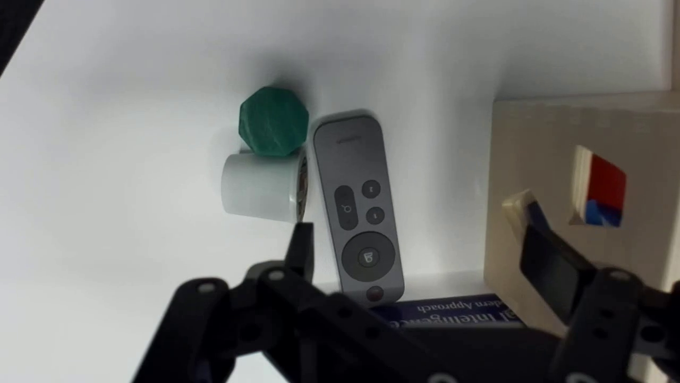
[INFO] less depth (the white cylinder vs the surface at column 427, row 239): white cylinder
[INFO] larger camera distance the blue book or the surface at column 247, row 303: blue book
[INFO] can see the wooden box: YES
